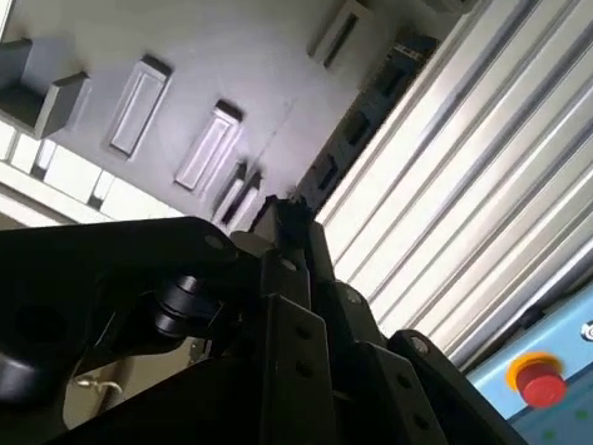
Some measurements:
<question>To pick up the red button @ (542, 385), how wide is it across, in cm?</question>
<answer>roughly 2.6 cm</answer>
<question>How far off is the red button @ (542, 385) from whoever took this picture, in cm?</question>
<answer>roughly 32.4 cm</answer>
